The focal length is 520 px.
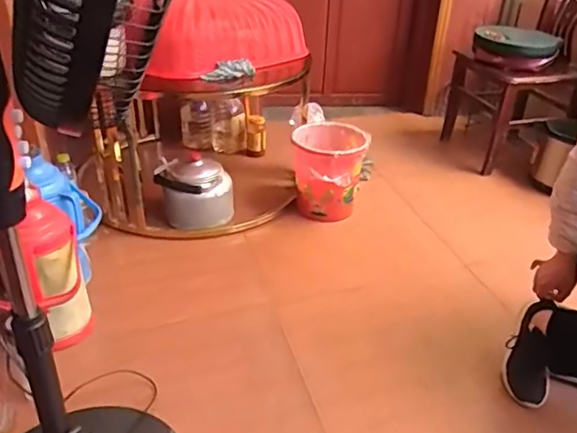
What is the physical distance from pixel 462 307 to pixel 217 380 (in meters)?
0.708

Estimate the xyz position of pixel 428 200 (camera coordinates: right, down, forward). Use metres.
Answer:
(0.515, -0.058, 1.897)

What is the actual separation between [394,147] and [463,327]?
1.021 metres

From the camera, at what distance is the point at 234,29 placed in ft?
5.350

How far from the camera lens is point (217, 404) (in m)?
1.107

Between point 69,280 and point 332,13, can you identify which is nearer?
point 69,280

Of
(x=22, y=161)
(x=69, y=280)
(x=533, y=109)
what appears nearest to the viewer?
(x=22, y=161)

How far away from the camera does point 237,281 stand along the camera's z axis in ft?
4.742

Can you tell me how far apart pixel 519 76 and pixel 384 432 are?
1.399 m

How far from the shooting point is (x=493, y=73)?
6.201 ft

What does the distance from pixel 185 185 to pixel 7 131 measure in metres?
1.000

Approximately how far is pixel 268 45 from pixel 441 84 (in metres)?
1.044

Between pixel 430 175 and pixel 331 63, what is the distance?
0.880 meters

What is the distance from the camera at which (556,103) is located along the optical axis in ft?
6.562

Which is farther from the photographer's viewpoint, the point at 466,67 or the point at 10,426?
the point at 466,67

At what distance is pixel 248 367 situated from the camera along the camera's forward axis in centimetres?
120.8

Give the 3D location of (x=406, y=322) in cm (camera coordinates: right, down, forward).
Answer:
(30.7, 27.5, 133.9)

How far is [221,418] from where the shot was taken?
1076 mm

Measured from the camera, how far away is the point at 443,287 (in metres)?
1.520

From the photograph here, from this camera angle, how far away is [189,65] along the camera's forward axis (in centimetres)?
165.6

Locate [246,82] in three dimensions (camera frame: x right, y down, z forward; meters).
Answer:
(-0.115, -0.377, 1.485)

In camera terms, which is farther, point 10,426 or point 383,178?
point 383,178

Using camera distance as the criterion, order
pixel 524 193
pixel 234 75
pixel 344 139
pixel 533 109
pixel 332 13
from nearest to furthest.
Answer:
pixel 234 75 < pixel 344 139 < pixel 524 193 < pixel 533 109 < pixel 332 13
